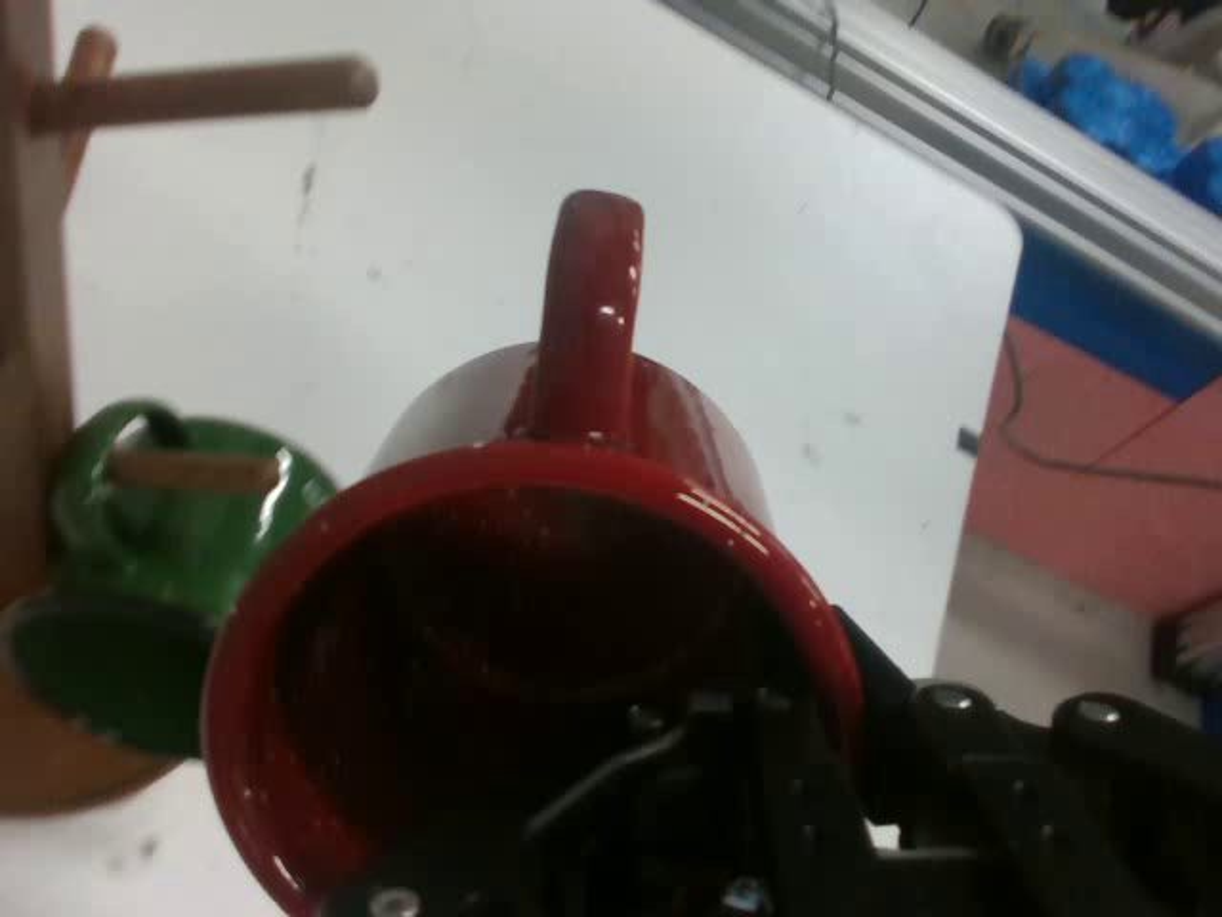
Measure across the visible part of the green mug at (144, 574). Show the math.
Actual size: about 10.1 cm
Opposite edges: (69, 717), (226, 420)
Apparent size = sqrt((226 - 69)^2 + (717 - 420)^2) = 336 px
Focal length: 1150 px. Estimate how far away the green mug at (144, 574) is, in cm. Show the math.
Distance from the camera = focal length * actual size / apparent size = 1150 * 10.1 / 336 = 34.6 cm
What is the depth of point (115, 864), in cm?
39.7
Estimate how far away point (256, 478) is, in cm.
30.9
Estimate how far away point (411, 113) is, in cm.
61.1
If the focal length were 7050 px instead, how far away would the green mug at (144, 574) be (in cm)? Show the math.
Distance from the camera = focal length * actual size / apparent size = 7050 * 10.1 / 336 = 211.9 cm
